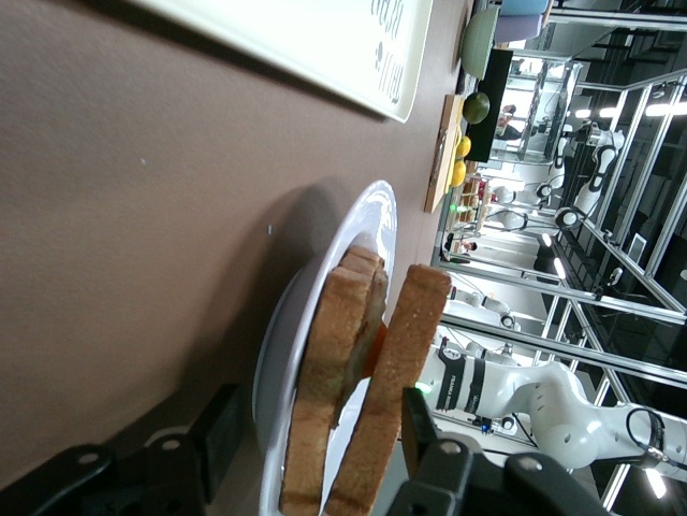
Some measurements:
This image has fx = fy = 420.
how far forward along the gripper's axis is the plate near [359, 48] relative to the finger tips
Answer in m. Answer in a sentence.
The gripper's remaining advance to be level with the plate near [359, 48] is 0.095 m.
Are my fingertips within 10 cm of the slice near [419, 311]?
yes
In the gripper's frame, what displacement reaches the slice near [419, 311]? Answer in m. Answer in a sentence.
Measured from the fingertips in the end effector's frame, the slice near [419, 311] lies 0.040 m right, 0.041 m up and 0.013 m forward.
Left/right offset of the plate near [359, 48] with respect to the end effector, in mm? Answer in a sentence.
The lateral move that lines the hand up with the plate near [359, 48] is 17 mm right.
